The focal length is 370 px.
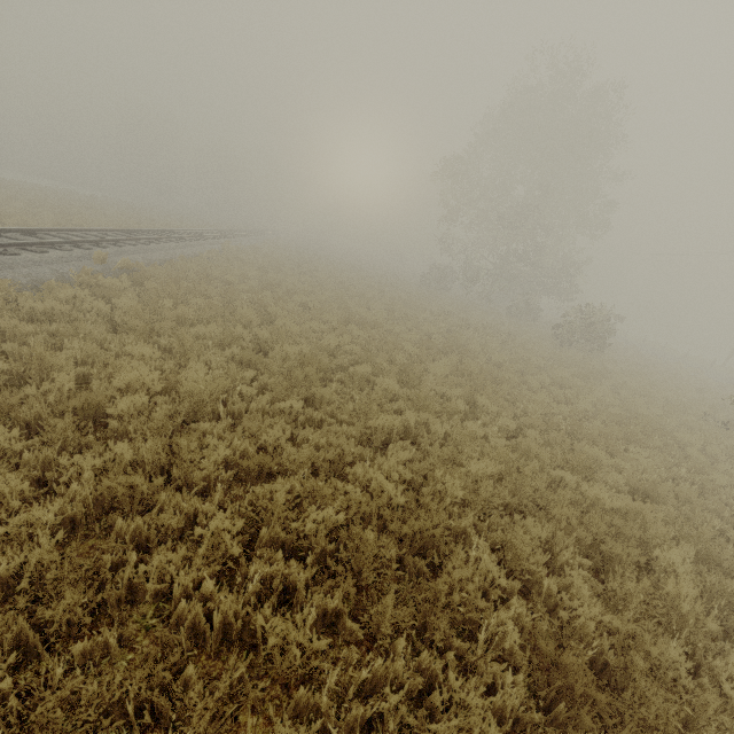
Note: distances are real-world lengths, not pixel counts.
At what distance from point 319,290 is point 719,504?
16.0 m

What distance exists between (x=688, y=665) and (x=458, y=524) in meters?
2.60

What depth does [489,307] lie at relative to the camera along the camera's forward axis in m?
32.6

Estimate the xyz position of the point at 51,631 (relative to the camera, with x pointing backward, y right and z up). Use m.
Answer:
(-2.88, -2.48, -2.08)

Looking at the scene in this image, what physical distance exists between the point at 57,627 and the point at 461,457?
5772 mm

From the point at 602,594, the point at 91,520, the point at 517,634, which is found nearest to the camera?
the point at 517,634

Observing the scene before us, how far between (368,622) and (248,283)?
1522 centimetres

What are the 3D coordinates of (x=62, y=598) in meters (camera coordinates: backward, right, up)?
(-2.96, -2.45, -1.86)

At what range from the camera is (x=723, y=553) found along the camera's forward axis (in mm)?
5699

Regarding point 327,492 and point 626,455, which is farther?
point 626,455

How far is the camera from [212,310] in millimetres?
10680

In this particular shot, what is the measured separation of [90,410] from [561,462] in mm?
7974

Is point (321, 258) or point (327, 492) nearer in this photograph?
point (327, 492)

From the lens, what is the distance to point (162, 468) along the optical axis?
15.8 ft

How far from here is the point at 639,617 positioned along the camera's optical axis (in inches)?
170

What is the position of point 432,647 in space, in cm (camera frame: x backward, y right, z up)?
(-363, 65, -278)

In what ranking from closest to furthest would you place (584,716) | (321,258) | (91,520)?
(584,716) < (91,520) < (321,258)

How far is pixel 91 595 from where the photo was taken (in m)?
2.84

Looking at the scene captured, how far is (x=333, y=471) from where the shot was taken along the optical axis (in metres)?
5.38

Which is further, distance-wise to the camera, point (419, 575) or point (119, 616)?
point (419, 575)

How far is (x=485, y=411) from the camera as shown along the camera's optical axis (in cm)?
903

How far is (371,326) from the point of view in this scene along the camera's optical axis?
14.0 metres

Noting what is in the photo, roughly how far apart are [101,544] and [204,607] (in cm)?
149
